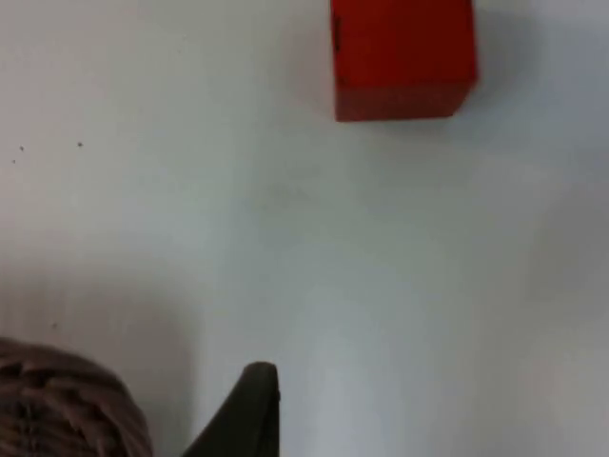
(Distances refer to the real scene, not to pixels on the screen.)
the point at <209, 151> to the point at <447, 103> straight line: 0.100 meters
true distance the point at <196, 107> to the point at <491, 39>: 0.129 meters
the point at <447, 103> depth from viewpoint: 0.223 meters
